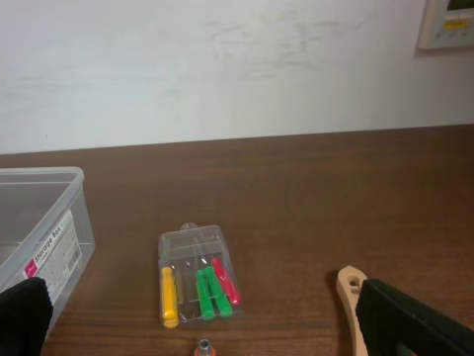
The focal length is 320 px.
Query: to avoid bumping into the wooden handle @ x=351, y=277, should the gripper go left or right?
Result: left
Query: camera frame: the location of the container @ x=199, y=292 relative to the wooden handle @ x=351, y=277, as left/right, up/down, forward/back distances? Use meters. Count left and down and forward as positive.
Result: [0.137, 0.016, 0.008]
